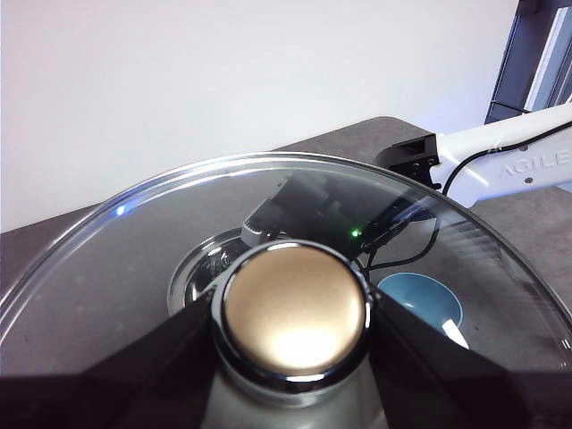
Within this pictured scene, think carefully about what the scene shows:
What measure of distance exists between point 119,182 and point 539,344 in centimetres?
86.1

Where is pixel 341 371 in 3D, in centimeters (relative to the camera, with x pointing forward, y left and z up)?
(9.5, -1.1, -3.6)

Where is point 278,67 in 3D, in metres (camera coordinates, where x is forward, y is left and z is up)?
(0.969, 0.034, 0.352)

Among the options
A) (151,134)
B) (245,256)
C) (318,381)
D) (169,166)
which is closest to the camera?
(318,381)

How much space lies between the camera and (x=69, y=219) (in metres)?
0.82

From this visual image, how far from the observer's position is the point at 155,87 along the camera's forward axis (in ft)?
2.68

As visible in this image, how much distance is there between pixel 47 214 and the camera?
0.82 m

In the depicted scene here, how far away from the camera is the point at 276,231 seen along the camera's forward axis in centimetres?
22.7

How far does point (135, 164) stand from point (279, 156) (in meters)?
0.73

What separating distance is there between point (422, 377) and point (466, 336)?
1.572 ft

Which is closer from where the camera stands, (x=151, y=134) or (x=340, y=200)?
(x=340, y=200)

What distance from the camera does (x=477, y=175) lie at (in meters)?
0.42

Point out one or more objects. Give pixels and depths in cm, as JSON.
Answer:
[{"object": "lid", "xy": [135, 259], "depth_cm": 19.5}]

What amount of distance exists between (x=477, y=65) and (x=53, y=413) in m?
1.70

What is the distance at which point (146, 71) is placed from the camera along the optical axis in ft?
2.60

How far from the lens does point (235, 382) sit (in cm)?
10.7

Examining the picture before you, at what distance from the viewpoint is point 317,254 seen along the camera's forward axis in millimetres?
115

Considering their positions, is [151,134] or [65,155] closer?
[65,155]
